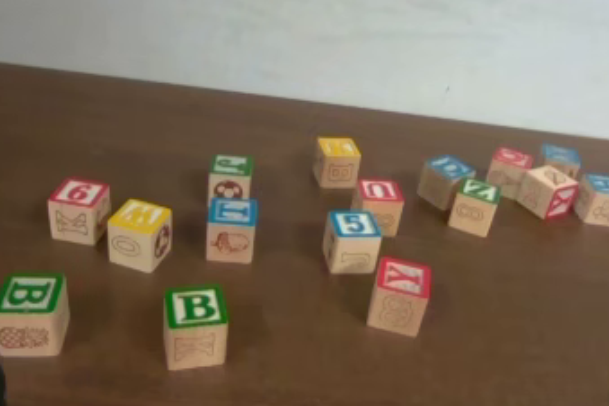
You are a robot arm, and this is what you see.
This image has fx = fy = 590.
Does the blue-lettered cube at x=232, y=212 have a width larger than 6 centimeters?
no
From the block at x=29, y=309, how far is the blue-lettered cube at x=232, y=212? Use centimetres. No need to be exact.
13 centimeters
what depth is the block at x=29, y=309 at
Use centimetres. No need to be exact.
28 centimeters
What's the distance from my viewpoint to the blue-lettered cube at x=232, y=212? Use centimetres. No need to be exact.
37 centimeters
